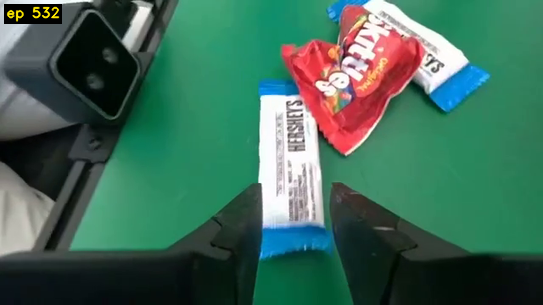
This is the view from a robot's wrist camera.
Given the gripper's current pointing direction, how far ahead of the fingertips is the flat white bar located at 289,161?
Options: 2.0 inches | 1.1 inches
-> 1.1 inches
